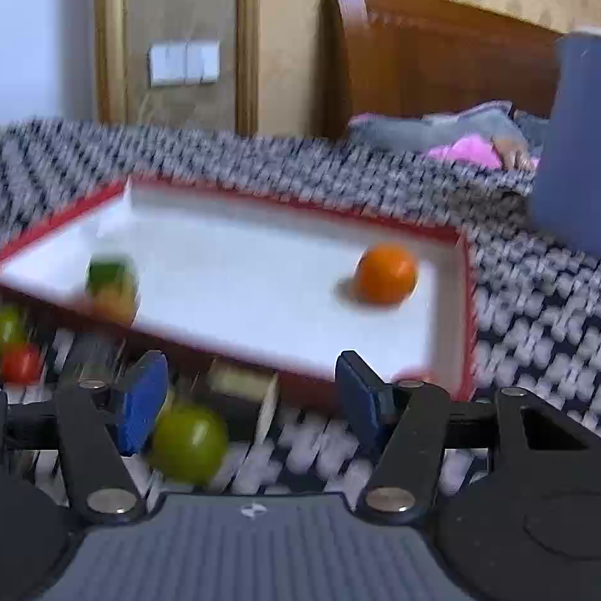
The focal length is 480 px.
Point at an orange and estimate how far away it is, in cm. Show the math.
Pixel: (385, 274)
Edges: (355, 274), (417, 274)
Size in pixels = 417 - 355 = 62 px
Physical size ~ 4.3 cm
Distance = focal length * physical size / size in pixels = 480 * 4.3 / 62 = 33.3 cm
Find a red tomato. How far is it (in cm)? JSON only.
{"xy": [22, 363], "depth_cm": 23.7}
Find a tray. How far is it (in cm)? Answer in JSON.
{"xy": [464, 308], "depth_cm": 28.0}
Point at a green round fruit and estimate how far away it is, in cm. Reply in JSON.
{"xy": [190, 442], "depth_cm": 18.7}
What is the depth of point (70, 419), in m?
0.077
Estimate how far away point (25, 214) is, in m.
0.445
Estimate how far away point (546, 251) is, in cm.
40.1
